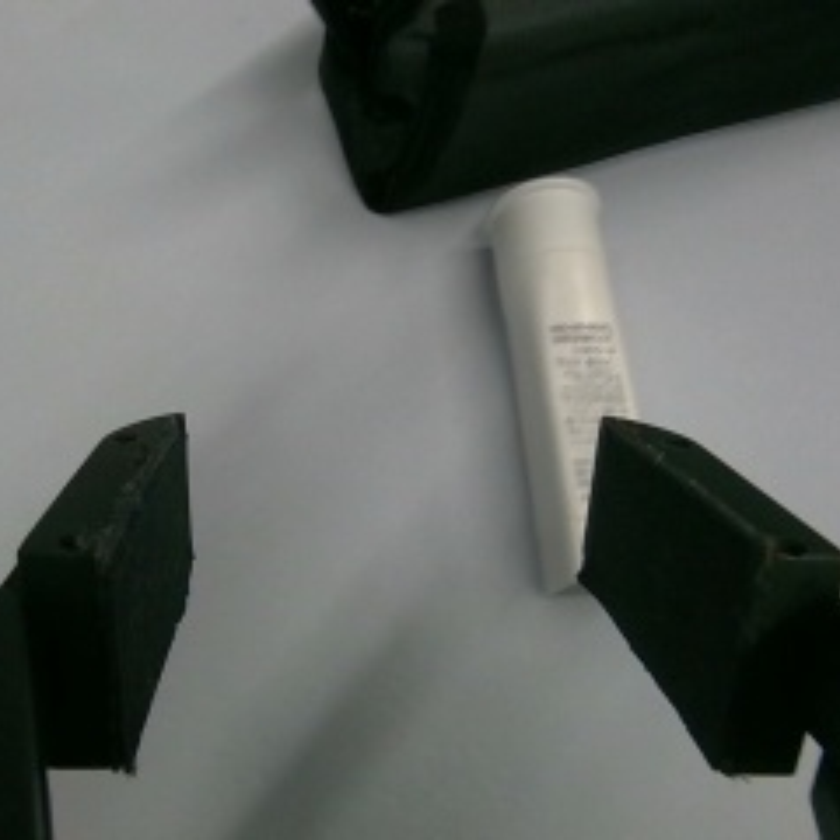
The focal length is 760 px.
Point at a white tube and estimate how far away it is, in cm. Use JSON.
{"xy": [568, 372], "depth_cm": 15.9}
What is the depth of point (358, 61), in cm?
16.7
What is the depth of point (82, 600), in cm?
6.9
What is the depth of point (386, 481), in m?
0.170
